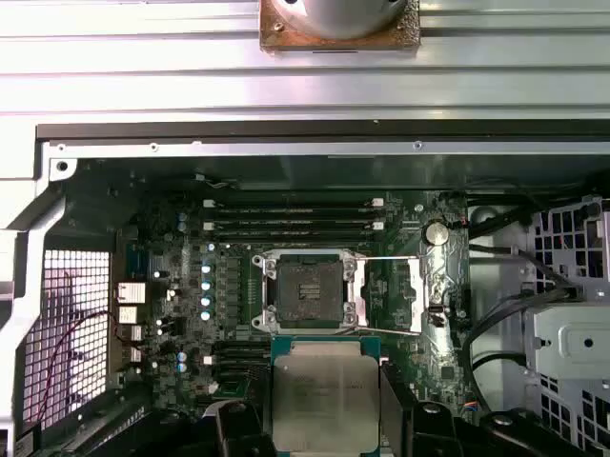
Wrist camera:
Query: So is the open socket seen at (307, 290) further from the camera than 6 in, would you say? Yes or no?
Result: Yes
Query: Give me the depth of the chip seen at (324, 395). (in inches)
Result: Around 6 in
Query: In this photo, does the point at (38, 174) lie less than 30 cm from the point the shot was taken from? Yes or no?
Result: Yes
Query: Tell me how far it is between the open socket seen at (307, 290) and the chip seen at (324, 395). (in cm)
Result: Around 18 cm
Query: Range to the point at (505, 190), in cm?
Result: Around 35 cm
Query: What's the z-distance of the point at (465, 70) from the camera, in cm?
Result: Around 37 cm
